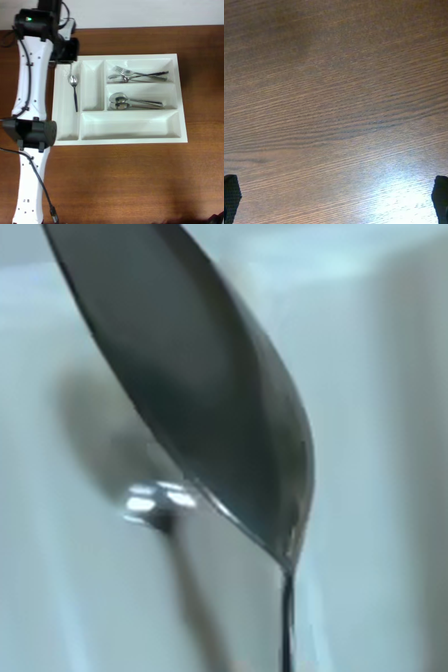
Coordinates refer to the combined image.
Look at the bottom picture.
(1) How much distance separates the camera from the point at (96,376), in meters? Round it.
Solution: Approx. 0.23 meters.
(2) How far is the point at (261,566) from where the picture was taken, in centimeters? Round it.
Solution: Approx. 25 centimeters.
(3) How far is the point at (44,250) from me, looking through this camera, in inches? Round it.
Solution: Approx. 7 inches.
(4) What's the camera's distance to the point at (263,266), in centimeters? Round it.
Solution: Approx. 22 centimeters.
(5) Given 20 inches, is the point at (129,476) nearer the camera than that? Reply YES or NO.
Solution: YES.
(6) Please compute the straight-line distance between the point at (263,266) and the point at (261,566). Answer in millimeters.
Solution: Approx. 98 millimeters.
